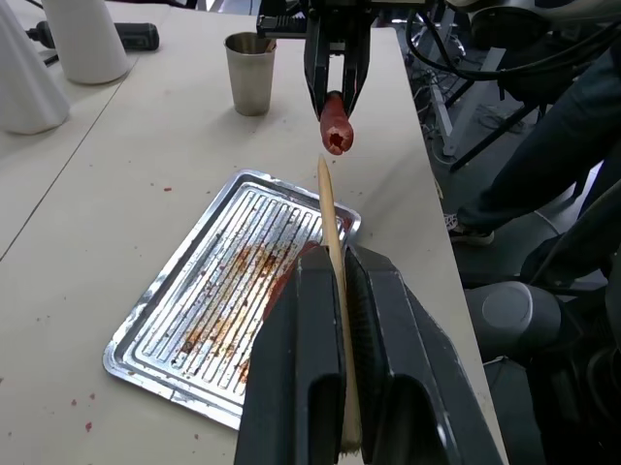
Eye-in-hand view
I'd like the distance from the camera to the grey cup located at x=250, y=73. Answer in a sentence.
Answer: Relative to the camera, the grey cup located at x=250, y=73 sits at a depth of 43.2 cm.
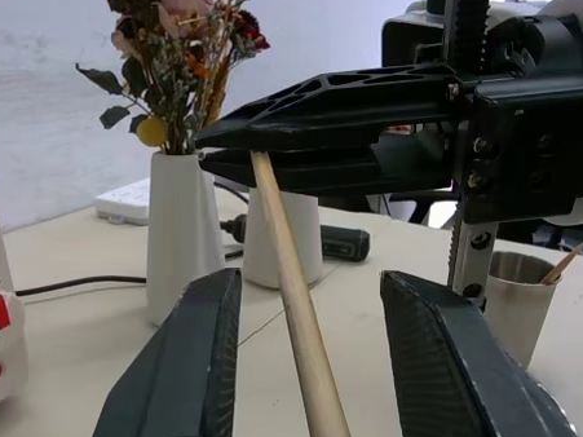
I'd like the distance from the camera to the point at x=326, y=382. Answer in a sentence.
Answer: Relative to the camera, the point at x=326, y=382 sits at a depth of 6.9 cm.
